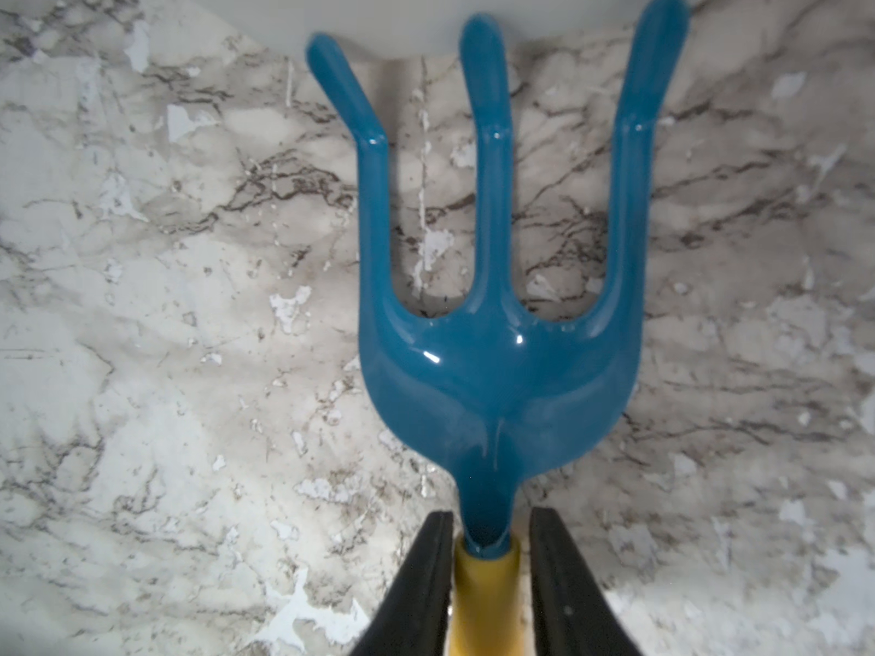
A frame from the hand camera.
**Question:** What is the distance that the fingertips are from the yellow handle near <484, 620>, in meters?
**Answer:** 0.017 m

